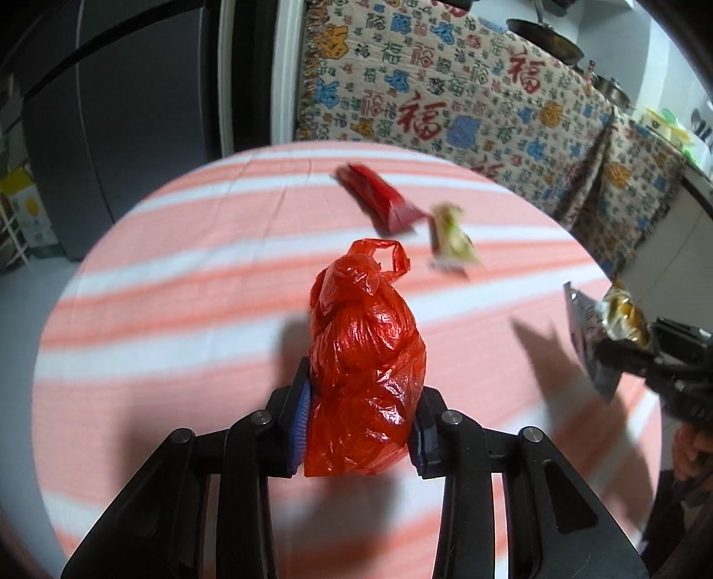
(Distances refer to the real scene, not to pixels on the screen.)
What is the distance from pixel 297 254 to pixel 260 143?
47.8 centimetres

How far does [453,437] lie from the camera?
70 mm

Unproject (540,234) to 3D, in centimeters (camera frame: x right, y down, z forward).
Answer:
(25.2, -8.2, 30.5)

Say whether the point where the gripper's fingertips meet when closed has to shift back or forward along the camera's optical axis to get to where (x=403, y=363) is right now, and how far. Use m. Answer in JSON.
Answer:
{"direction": "back", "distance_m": 0.040}

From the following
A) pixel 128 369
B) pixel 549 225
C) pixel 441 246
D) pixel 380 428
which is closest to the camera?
pixel 380 428

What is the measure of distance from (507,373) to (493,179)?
2.408ft

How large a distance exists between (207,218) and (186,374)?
0.498 feet

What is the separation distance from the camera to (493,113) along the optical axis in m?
0.524

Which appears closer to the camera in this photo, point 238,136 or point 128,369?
point 128,369

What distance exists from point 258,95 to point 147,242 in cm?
44.5

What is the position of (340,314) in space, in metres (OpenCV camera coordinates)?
(-0.005, 0.007, 0.098)

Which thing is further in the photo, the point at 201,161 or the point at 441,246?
the point at 201,161

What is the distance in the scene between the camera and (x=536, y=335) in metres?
0.190

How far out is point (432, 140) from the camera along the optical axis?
601mm

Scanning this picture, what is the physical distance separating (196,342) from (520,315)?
9.52 inches

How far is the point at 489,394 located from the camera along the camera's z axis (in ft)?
0.499

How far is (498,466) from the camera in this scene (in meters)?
0.063

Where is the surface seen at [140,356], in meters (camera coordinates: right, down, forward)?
(-0.134, 0.038, 0.130)

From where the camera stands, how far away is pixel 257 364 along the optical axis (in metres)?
0.145

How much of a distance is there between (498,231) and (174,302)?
32.4 centimetres

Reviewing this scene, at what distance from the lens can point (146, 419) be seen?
0.356 ft

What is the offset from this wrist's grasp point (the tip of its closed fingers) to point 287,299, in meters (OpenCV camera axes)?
(-0.044, -0.032, 0.047)

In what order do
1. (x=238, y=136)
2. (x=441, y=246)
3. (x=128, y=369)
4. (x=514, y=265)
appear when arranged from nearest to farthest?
(x=128, y=369), (x=441, y=246), (x=514, y=265), (x=238, y=136)

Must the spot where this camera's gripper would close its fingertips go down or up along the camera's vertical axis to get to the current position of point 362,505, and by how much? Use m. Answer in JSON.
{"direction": "down", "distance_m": 0.066}

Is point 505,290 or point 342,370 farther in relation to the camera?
point 505,290

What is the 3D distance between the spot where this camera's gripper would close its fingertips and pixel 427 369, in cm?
5.3

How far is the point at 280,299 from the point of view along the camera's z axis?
0.579 ft
